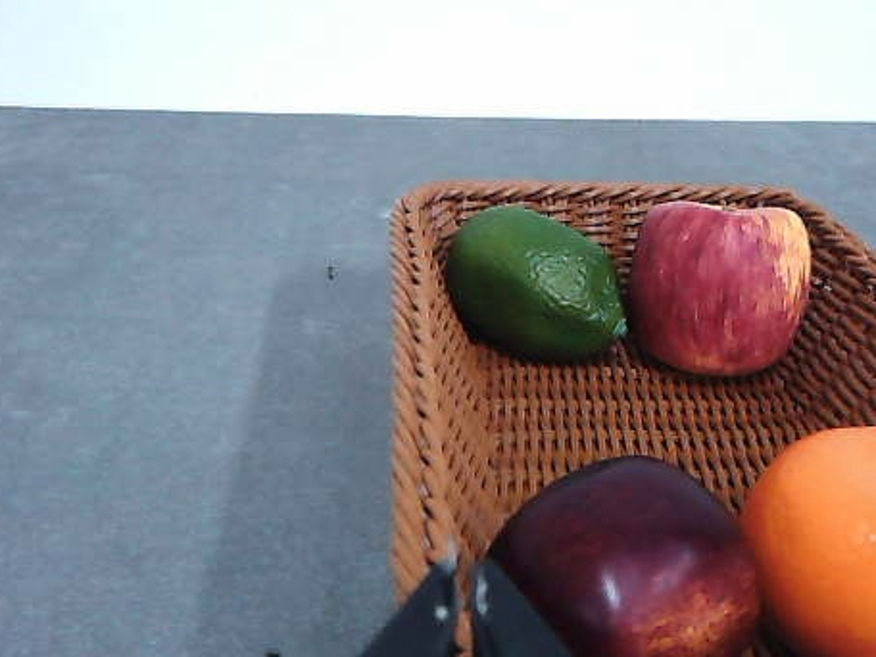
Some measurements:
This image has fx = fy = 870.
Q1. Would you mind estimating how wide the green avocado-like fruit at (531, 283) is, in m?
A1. roughly 0.058 m

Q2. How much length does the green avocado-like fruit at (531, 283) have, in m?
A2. roughly 0.081 m

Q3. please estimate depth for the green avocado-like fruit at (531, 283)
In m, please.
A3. roughly 0.349 m

